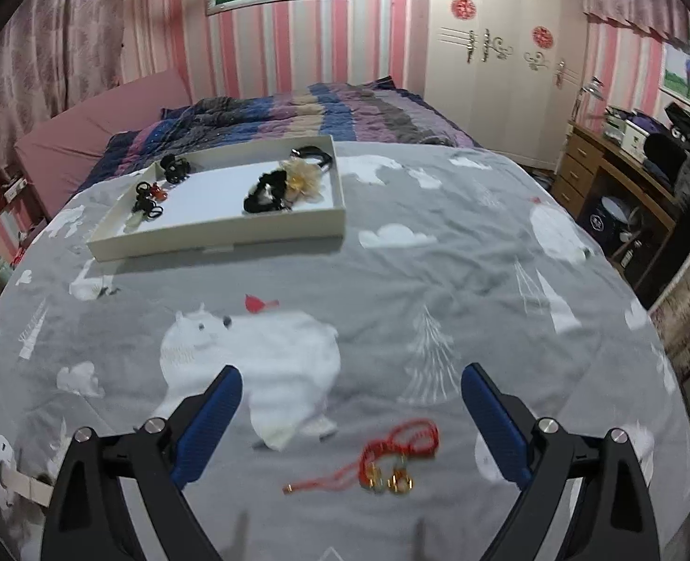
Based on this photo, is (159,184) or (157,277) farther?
(159,184)

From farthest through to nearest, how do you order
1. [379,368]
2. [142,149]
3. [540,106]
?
1. [540,106]
2. [142,149]
3. [379,368]

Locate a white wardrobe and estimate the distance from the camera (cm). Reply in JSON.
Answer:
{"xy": [504, 70], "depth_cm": 162.6}

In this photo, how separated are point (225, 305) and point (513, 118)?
2749 millimetres

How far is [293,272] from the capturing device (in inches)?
10.30

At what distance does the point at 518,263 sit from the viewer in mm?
270

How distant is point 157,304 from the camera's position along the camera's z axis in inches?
9.14

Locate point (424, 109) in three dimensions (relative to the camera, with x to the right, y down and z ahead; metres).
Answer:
(0.508, -1.108, 1.576)

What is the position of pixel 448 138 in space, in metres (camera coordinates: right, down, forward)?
(0.407, -0.563, 0.992)

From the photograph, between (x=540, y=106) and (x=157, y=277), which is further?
(x=540, y=106)

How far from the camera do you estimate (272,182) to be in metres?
0.330

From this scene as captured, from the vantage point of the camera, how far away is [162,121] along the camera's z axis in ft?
4.408

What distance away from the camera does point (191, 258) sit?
0.277m

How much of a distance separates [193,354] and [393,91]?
2.526 metres

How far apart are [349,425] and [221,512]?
0.104m

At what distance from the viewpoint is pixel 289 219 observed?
0.275 meters

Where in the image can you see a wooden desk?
(621, 178)

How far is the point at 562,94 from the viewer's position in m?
1.651

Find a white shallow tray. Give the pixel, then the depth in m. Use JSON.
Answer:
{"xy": [218, 243], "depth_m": 0.286}

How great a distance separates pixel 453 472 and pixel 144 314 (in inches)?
11.19
